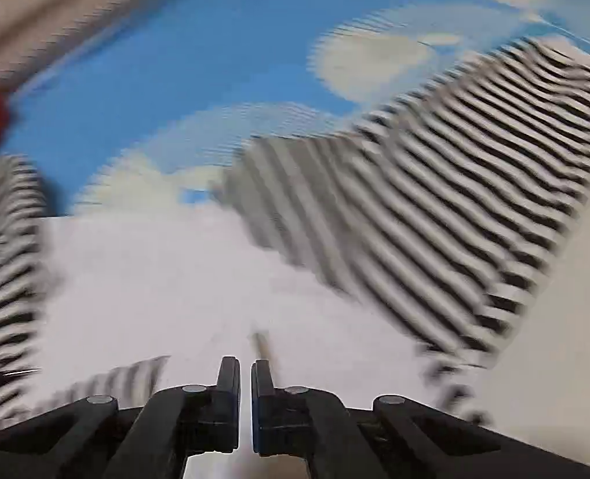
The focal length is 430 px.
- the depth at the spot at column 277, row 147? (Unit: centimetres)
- About 30.0 cm
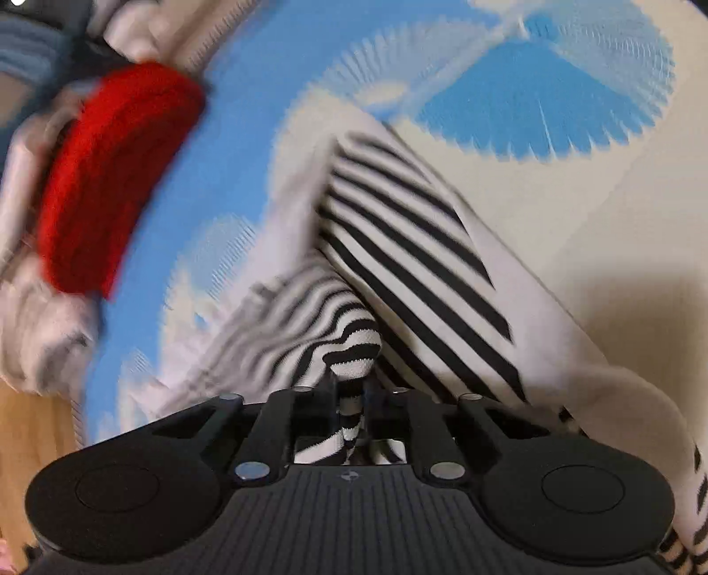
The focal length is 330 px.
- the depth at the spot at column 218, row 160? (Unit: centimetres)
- About 44.1 cm
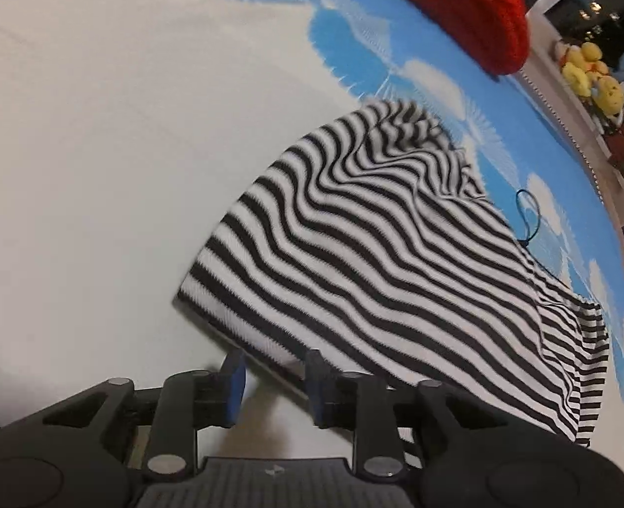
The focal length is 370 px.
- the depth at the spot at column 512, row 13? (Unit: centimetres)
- About 61.4 cm
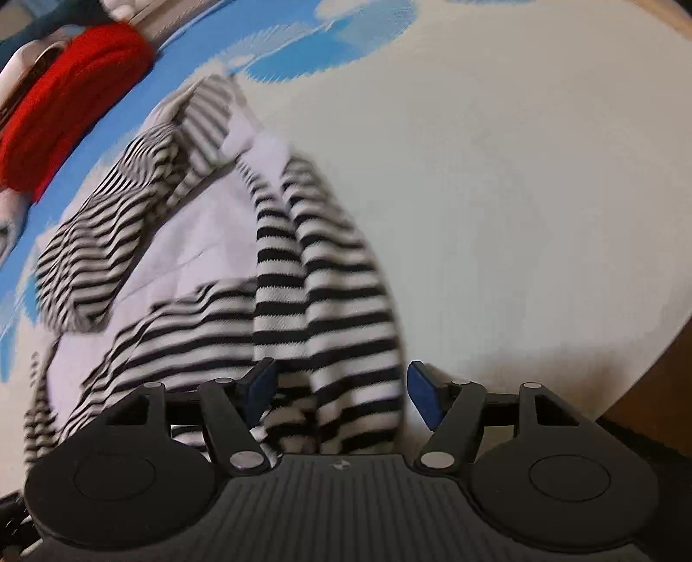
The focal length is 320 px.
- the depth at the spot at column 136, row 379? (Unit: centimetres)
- About 20.2 cm
